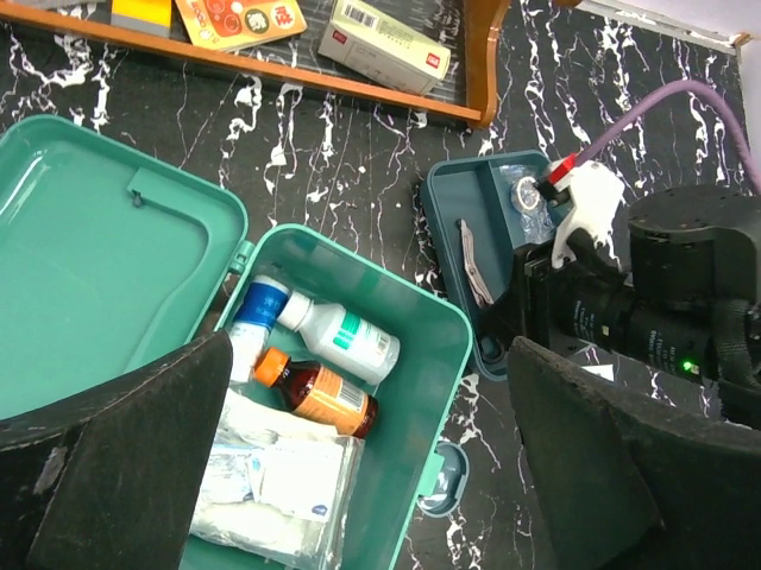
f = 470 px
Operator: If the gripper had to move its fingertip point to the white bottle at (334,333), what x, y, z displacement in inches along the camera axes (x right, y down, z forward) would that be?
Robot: (-1.1, 0.6, 8.5)
